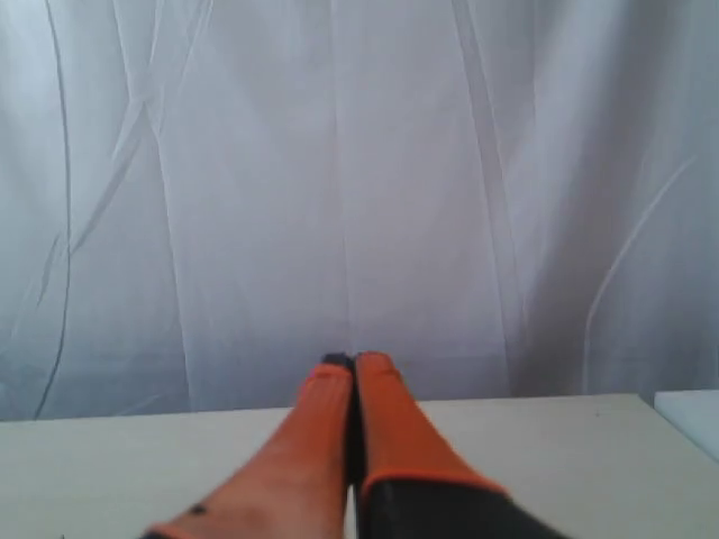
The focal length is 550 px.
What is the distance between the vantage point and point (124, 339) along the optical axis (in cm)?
80.7

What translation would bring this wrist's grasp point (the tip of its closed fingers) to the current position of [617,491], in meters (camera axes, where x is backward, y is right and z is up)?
(-0.397, 0.240, -0.195)

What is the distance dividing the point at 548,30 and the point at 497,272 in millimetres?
323

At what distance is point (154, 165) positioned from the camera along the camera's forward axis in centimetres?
75.4

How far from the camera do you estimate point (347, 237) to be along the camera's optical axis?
77.1 centimetres

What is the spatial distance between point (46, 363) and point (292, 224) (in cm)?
41.8

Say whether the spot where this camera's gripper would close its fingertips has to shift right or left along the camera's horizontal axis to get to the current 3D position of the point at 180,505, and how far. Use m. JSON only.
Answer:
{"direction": "left", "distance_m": 0.166}

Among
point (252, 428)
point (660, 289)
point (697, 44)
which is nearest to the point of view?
point (252, 428)

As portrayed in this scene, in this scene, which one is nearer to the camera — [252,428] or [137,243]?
[252,428]

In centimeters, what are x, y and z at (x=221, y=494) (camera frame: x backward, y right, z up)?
(-6.7, -1.6, -3.0)

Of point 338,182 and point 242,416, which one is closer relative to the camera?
point 242,416

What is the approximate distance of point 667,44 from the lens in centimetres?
71.8

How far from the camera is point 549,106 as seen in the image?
736mm

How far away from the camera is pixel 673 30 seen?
0.714 meters

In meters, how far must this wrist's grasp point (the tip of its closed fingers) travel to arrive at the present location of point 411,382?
0.710

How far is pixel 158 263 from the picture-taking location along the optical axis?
2.568 feet

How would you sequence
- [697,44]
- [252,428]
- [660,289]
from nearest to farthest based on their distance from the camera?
[252,428] < [697,44] < [660,289]

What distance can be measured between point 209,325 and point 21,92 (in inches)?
15.53

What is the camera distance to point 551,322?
0.790 m

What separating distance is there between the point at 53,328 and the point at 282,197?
0.385m

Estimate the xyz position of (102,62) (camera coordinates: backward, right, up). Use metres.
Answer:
(-0.727, -0.332, 0.239)

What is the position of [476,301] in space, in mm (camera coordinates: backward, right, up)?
(-785, 168, -79)

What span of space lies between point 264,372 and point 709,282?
642 millimetres

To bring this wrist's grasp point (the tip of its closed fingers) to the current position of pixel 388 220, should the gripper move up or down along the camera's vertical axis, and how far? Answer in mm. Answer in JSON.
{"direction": "up", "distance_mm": 67}

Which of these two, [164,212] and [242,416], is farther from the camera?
[164,212]

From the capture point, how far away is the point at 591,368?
0.800 metres

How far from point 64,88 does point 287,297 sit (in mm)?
402
